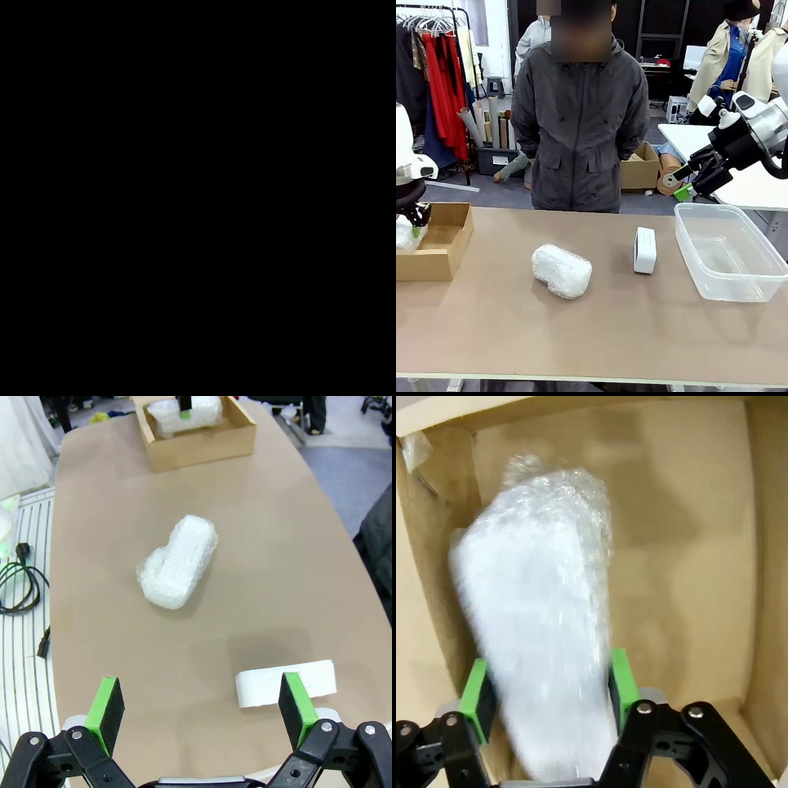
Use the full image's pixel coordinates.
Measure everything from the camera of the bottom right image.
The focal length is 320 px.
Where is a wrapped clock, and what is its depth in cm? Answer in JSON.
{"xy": [537, 629], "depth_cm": 12.4}
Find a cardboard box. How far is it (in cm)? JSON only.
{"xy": [703, 523], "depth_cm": 18.3}
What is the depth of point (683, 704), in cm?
22.6
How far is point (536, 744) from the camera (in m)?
0.144
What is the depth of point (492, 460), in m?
0.190
